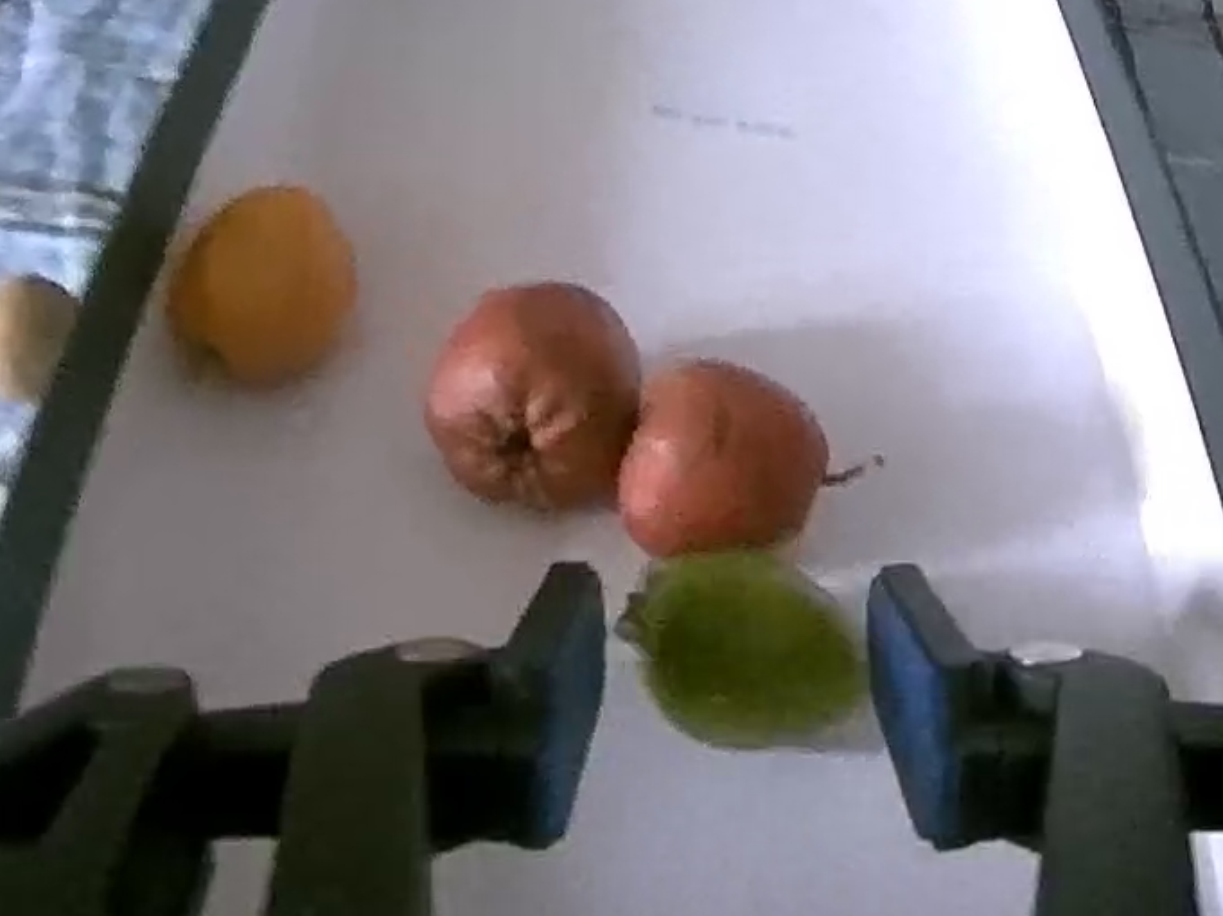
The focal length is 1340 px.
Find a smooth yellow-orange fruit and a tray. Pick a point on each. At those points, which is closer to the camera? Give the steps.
Smooth yellow-orange fruit: at (266, 290), depth: about 21.8 cm
Tray: at (765, 78), depth: about 29.5 cm
Depths: 21.8 < 29.5
Closer: smooth yellow-orange fruit
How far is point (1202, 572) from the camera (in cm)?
18.6
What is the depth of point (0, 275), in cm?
25.6
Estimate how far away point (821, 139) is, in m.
0.281
